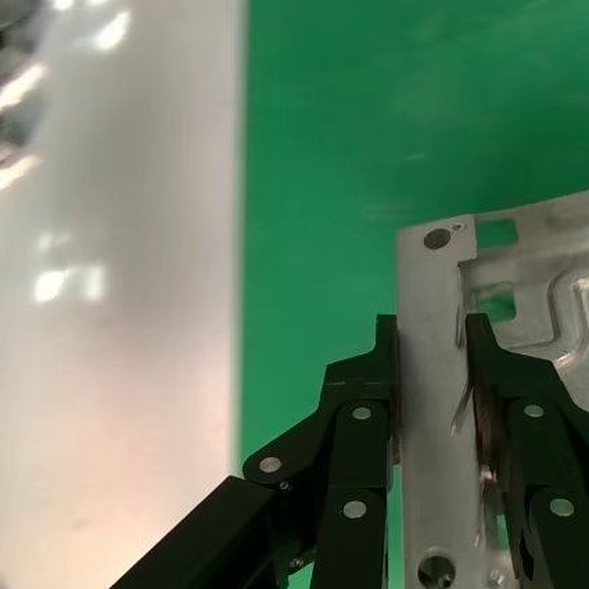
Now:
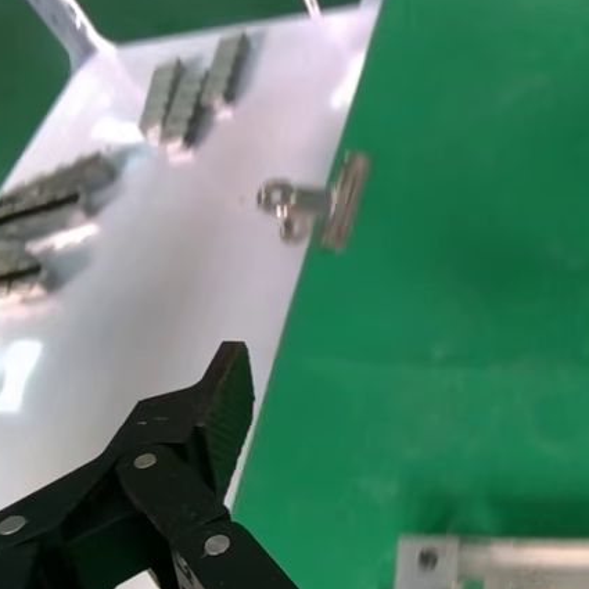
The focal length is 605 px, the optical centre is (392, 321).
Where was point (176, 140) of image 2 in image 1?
out of view
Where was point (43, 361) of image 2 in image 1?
[37, 218]
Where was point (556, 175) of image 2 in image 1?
out of view
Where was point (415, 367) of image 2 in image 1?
[403, 67]
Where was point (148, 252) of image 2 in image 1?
[101, 72]
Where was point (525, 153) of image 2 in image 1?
out of view
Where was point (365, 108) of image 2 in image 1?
out of view
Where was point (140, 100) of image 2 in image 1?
out of view
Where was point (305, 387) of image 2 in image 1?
[285, 130]
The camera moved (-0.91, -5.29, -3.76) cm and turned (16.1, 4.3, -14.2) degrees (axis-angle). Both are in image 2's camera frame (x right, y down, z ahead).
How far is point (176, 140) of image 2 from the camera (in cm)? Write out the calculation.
In image 1: out of view, so can't triangulate
Depth by eye ≈ 58.7 cm
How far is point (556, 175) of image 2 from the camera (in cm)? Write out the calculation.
In image 1: out of view, so can't triangulate
Depth by eye ≈ 34.1 cm
